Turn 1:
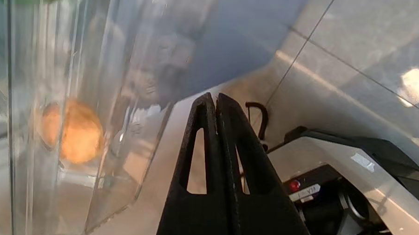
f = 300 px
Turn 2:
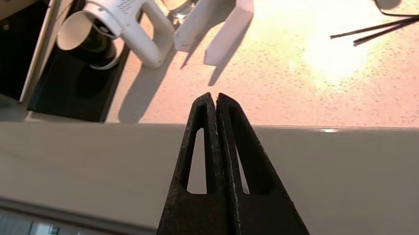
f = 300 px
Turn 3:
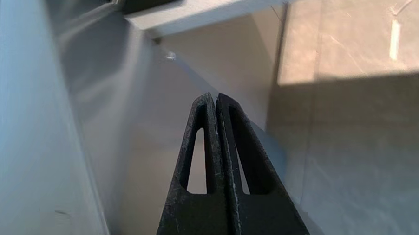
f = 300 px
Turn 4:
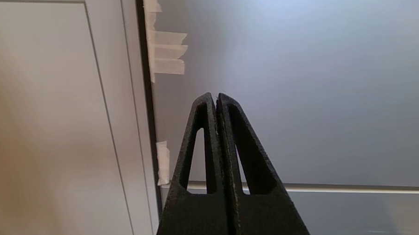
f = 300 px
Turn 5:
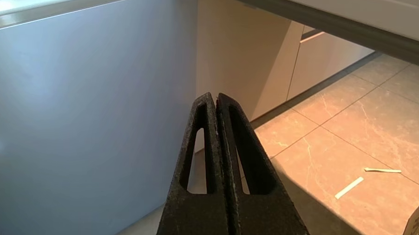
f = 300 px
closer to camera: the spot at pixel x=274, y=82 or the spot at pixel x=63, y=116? spot at pixel x=63, y=116
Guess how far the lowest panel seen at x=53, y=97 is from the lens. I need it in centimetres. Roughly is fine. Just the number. 62
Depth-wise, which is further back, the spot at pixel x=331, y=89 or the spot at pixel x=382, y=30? spot at pixel x=331, y=89
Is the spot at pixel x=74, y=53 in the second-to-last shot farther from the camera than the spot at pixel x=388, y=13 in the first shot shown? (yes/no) no
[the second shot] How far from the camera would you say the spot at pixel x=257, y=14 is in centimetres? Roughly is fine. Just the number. 58
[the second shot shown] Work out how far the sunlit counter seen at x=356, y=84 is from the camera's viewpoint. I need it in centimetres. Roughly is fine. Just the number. 47
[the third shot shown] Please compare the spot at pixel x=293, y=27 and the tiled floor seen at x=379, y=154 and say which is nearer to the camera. tiled floor seen at x=379, y=154
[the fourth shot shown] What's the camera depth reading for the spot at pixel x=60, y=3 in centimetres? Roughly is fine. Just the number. 40
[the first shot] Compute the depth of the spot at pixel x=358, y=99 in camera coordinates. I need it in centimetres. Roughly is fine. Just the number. 101
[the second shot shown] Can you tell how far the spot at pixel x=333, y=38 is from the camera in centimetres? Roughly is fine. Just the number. 51
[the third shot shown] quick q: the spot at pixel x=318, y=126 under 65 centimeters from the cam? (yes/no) no
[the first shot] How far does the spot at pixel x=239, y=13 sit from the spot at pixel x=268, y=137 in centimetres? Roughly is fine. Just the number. 66
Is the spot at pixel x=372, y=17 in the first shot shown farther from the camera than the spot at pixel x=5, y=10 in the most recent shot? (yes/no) yes
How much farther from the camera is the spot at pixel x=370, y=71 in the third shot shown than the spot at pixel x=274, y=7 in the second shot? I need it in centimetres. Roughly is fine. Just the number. 71
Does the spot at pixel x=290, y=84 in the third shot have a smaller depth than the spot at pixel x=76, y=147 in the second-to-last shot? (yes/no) no
